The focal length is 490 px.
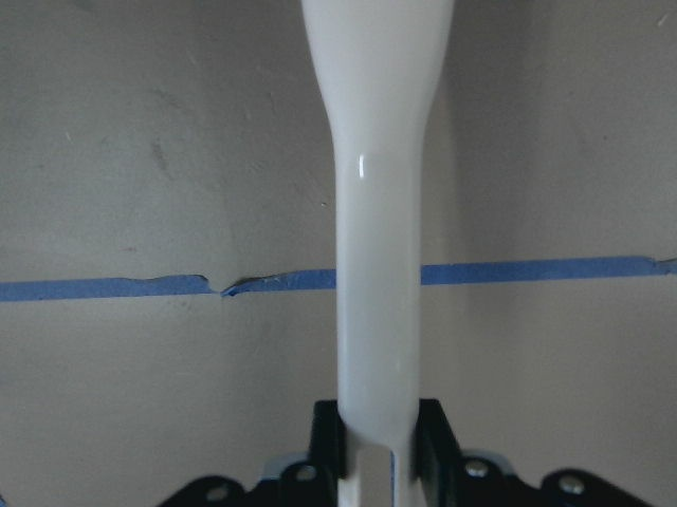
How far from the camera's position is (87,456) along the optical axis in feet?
0.887

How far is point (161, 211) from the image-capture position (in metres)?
0.204

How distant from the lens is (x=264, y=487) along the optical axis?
113mm

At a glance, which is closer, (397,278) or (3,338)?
(397,278)

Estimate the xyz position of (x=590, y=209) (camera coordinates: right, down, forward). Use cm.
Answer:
(9.9, -1.6, 19.7)

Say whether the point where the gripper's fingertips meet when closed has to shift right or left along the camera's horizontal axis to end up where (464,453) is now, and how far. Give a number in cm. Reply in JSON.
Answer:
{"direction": "right", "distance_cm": 1.9}

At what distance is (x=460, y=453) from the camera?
0.404 feet

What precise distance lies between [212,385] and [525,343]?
153 millimetres

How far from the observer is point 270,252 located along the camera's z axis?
0.692 ft

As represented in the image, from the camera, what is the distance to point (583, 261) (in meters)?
0.207

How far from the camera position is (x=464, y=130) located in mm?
185

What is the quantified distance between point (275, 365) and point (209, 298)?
0.047 metres

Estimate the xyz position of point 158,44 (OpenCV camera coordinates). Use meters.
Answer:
(-0.067, -0.074, 0.176)

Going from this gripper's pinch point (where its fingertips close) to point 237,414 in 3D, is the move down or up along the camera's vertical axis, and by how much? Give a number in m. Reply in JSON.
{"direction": "down", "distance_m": 0.025}

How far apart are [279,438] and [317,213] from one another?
13.0 cm

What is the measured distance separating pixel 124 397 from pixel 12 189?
0.114m

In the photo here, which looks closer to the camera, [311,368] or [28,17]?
[28,17]

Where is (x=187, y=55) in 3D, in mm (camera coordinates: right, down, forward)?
(-57, -71, 177)

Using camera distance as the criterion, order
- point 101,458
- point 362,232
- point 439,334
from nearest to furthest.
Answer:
1. point 362,232
2. point 439,334
3. point 101,458

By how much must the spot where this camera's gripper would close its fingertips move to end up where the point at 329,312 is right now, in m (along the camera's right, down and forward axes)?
(-0.018, -0.032, 0.063)

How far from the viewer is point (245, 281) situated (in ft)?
0.713

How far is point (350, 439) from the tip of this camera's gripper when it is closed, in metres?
0.023

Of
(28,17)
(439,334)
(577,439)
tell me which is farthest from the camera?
(577,439)

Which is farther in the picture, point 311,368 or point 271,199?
point 311,368

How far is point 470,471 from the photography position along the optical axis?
0.112 m

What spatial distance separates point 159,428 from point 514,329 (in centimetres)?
18.8

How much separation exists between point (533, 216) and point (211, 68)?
0.452 feet
